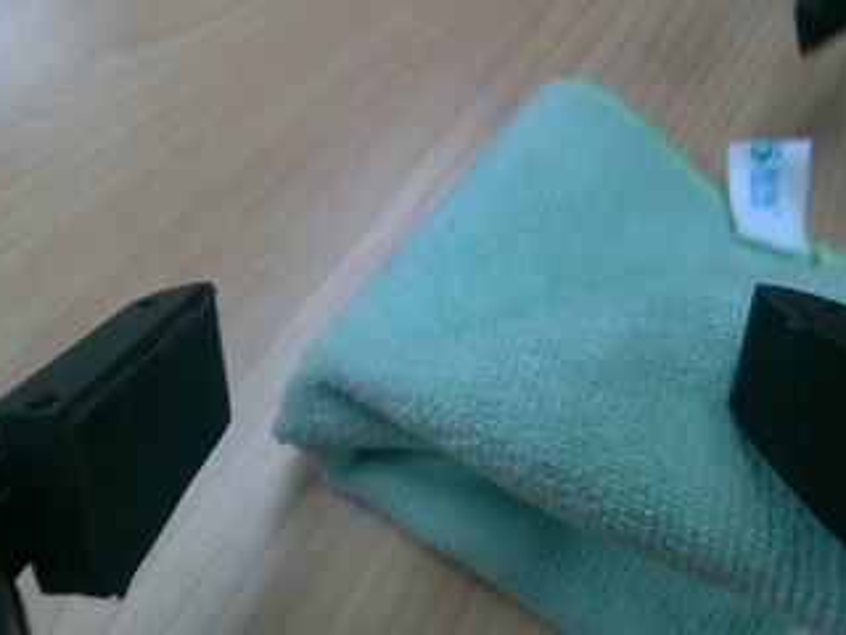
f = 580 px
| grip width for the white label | 2.1 cm |
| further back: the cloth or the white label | the white label |
